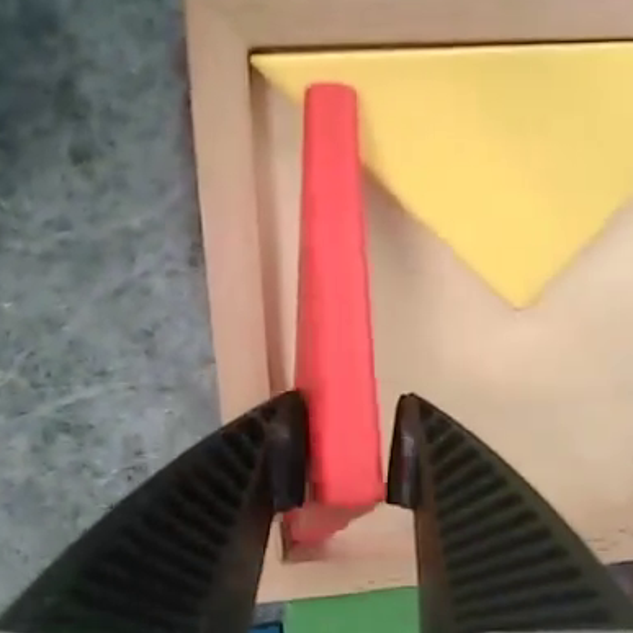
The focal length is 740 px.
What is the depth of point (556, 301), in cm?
15.9
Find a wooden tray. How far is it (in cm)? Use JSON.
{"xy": [226, 234], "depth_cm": 13.8}
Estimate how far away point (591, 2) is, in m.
0.14
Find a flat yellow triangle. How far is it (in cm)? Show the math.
Position in the image: (529, 136)
Edge pixels: (516, 46), (525, 305)
Size in the image = sqrt((525 - 516)**2 + (305 - 46)**2) = 259 px
True size ~ 5.0 cm
Depth = focal length * true size / size in the image = 740 * 5.0 / 259 = 14.3 cm
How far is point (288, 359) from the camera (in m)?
0.15
